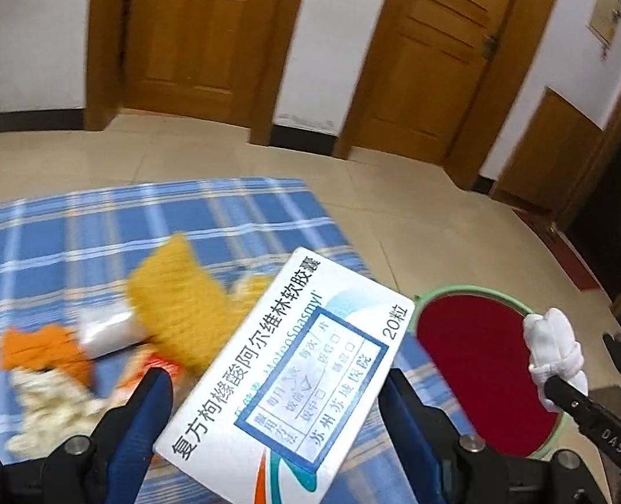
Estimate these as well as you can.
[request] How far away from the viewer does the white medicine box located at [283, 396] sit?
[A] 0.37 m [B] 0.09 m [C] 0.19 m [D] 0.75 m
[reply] B
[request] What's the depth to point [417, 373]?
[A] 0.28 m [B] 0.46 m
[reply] A
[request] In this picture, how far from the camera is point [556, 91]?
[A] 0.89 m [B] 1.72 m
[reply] B
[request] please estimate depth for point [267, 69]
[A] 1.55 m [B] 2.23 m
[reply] A
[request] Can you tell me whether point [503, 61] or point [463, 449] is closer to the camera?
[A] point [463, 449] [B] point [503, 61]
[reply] A
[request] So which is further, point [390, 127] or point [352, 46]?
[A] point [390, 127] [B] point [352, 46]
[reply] A
